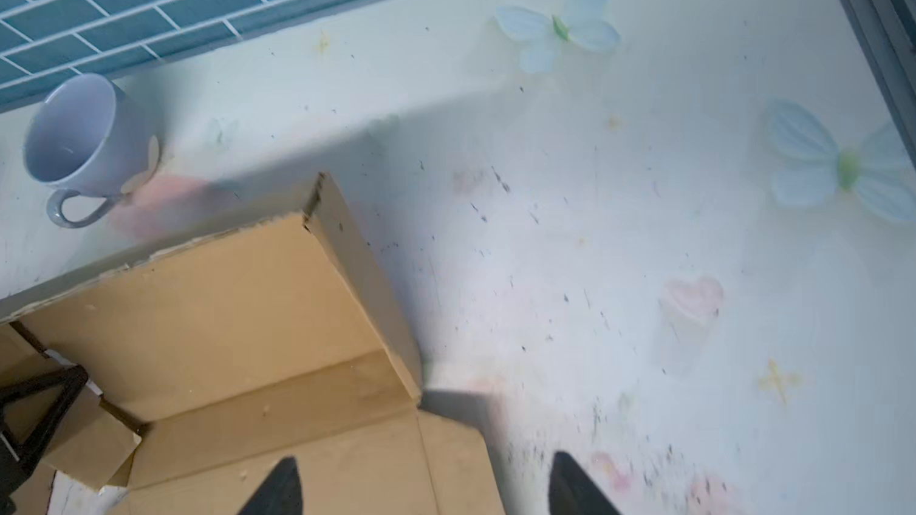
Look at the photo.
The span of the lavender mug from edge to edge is 11.9 centimeters.
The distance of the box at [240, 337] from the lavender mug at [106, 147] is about 23.8 centimeters.
